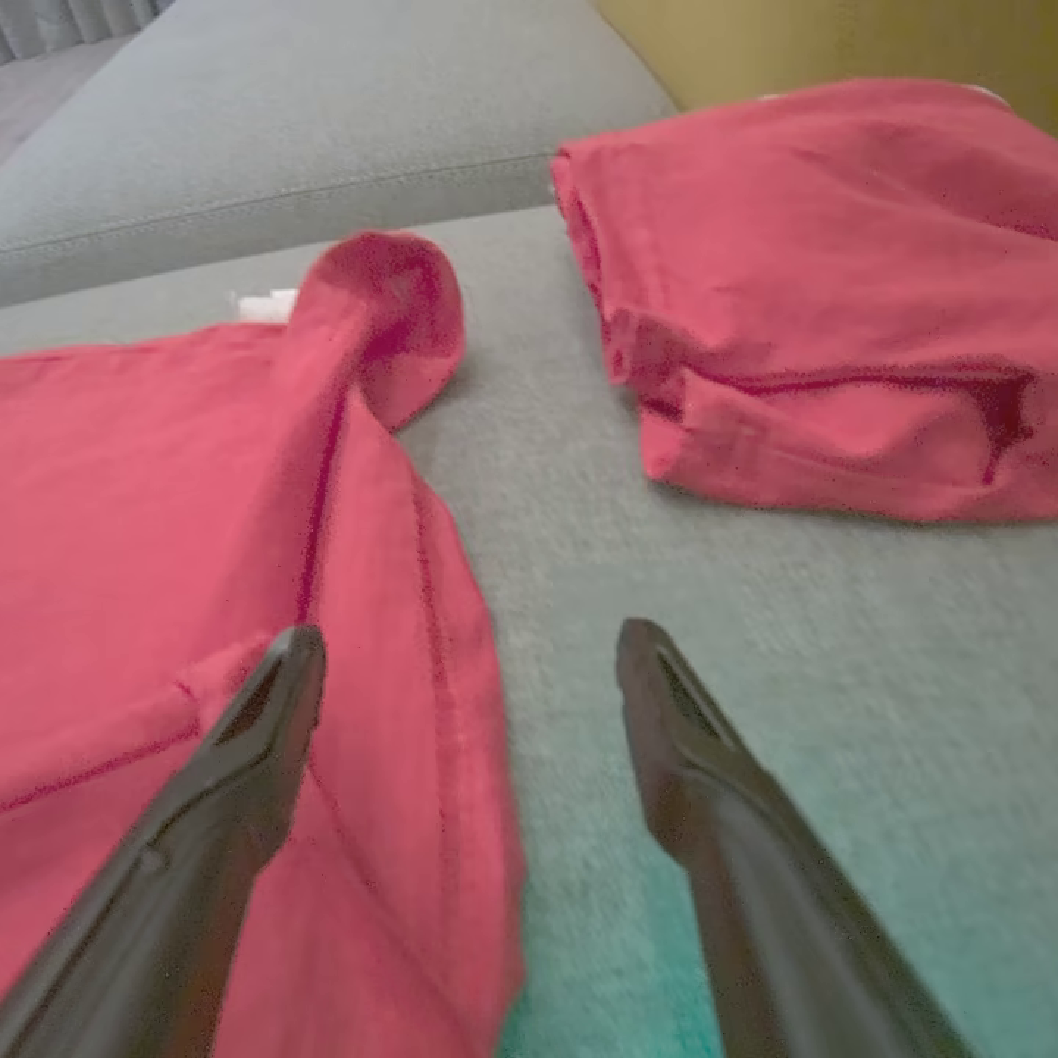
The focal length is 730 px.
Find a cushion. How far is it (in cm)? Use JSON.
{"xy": [291, 122], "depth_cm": 49.0}
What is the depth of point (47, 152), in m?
0.54
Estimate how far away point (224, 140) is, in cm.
48.9
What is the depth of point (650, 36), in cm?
59.5
